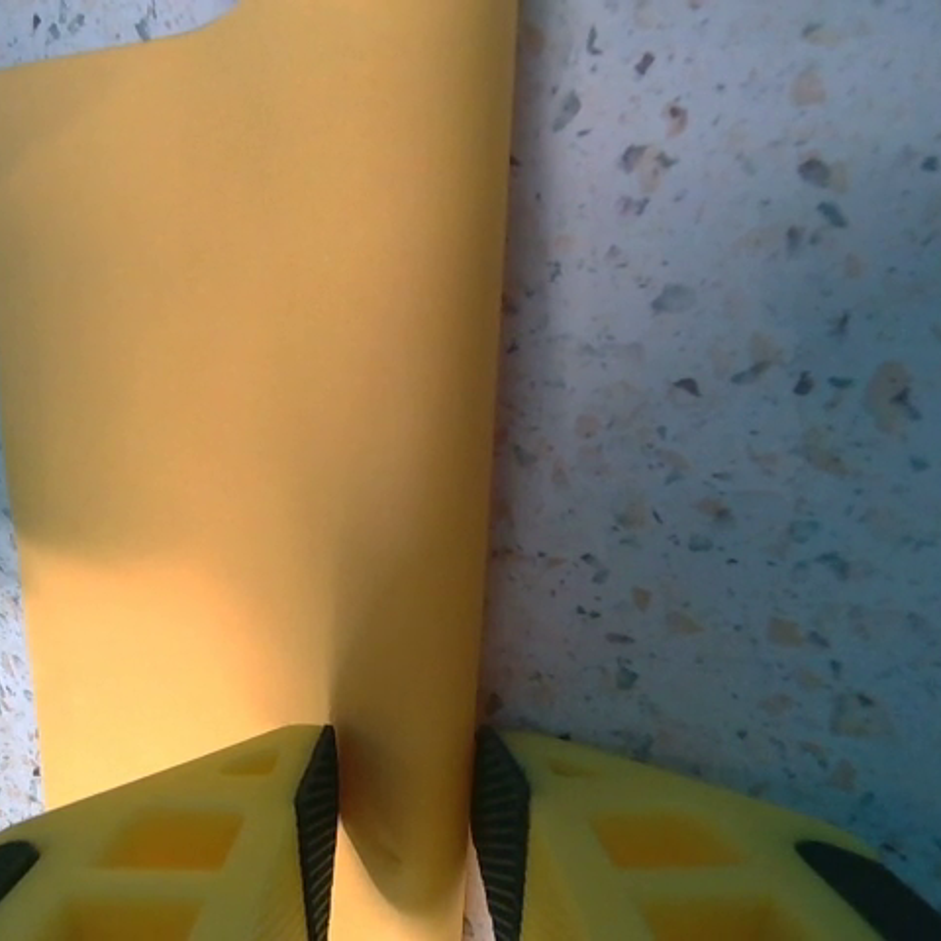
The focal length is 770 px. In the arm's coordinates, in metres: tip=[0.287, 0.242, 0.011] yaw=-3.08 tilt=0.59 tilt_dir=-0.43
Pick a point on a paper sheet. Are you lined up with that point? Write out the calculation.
Paper sheet: pixel (244, 216)
Spot straight below the gripper: (412, 762)
Gap right in the picture ≈ -0.024 m
Gap up in the picture ≈ 0.066 m
Picture right, in the arm's axes = (cos(yaw), sin(yaw)) = (cos(-3.08), sin(-3.08)) = (-0.998, -0.062)
Picture up, in the arm's axes = (-sin(yaw), cos(yaw)) = (0.062, -0.998)
Move = gap right × picture right + gap up × picture up = -0.024 × (-0.998, -0.062) + 0.066 × (0.062, -0.998) = (0.028, -0.064) m
Target = tip + move = (0.287, 0.242) + (0.028, -0.064) = (0.315, 0.178) m
Distance to move = √(0.028² + (-0.064)²) = 0.070 m
Lined up (within 0.02 m)? 0.070 ≥ 0.02, so no
